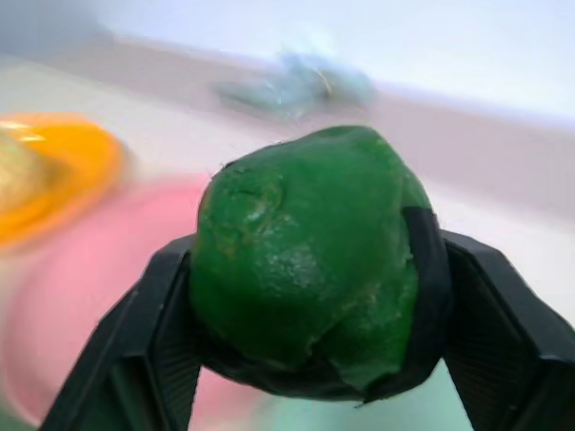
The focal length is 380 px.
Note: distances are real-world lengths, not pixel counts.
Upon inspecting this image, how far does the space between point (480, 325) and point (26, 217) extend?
0.333m

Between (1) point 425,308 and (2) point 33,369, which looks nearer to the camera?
(1) point 425,308

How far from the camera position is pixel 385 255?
0.214ft

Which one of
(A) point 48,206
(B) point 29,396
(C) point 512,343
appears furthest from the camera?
(A) point 48,206

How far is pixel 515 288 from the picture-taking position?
0.065 meters

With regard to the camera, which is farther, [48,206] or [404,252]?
[48,206]

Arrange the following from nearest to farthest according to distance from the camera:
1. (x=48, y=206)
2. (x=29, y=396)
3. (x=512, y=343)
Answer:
(x=512, y=343), (x=29, y=396), (x=48, y=206)

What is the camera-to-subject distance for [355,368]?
0.211ft

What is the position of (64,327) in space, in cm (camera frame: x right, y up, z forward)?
(-13.7, -6.9, 22.4)

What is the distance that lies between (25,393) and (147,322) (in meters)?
0.193

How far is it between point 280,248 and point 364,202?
1.7 cm

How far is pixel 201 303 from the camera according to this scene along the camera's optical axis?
69 millimetres

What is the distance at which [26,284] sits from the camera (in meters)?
0.251

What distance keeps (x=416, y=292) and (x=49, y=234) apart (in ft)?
0.991

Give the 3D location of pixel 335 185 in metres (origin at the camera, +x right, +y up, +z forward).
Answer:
(0.008, 0.005, 0.067)

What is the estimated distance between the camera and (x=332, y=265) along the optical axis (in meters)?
0.061

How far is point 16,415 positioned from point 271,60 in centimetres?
48.5

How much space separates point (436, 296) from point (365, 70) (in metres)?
0.461

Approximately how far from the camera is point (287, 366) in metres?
0.066

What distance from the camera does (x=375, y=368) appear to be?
0.213 ft

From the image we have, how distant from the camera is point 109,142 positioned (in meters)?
0.369

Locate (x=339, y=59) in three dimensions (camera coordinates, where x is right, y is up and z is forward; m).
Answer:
(0.066, 0.200, 0.485)

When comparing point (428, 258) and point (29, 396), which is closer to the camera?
point (428, 258)
